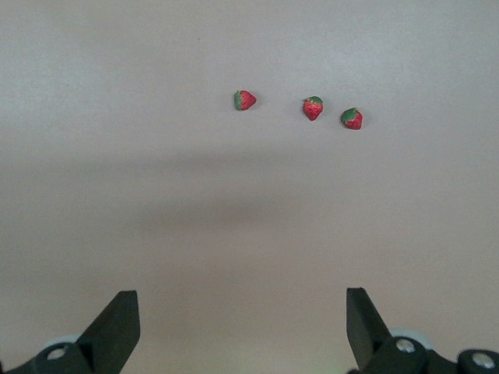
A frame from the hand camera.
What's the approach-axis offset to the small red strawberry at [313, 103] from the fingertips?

419 mm

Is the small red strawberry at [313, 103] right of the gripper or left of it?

Right

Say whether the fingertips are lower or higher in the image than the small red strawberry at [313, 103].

Lower

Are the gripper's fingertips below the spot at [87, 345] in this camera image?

No

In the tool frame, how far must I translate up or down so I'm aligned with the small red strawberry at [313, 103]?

110 mm up

